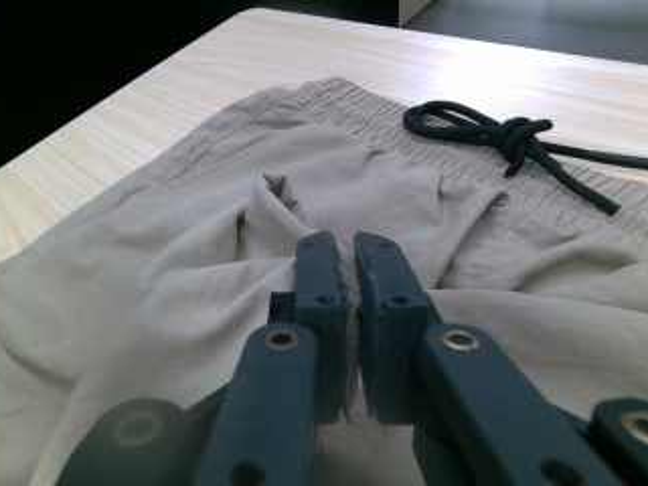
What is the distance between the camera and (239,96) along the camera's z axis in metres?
0.36

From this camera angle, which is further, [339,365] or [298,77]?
[298,77]

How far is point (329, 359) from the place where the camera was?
0.08 m

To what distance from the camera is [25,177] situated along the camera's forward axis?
13.70 inches

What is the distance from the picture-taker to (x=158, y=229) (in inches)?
9.80

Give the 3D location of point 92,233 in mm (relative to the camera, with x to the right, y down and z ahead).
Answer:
(-139, -5, 258)

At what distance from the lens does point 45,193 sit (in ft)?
1.08

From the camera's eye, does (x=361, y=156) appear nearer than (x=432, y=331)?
No

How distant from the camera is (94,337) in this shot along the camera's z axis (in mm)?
215

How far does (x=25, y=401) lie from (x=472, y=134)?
26.5 cm

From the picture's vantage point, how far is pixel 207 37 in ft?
1.50

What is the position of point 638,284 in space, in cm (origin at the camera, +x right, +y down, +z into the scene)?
(11.6, 1.5, 16.7)

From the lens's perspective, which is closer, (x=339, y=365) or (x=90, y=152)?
(x=339, y=365)

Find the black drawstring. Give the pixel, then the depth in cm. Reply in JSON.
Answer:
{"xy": [525, 136], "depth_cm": 23.5}

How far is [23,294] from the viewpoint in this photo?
0.24 meters

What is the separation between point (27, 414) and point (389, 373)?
192mm

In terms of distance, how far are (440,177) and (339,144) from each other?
6.6 cm
